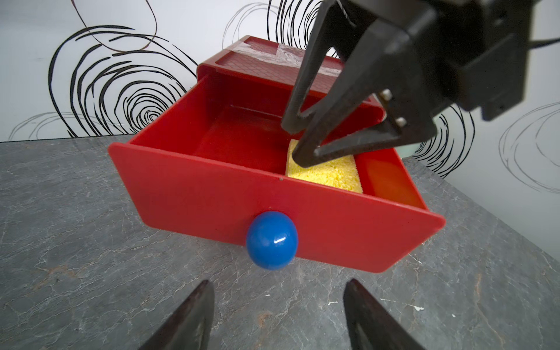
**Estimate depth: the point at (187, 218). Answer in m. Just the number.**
0.134

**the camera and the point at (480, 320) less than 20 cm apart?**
No

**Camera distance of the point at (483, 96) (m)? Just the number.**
0.080

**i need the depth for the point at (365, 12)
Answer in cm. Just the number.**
9.2

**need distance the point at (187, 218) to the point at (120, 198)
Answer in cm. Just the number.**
27.6

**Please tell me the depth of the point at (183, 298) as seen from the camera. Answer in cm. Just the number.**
24.2

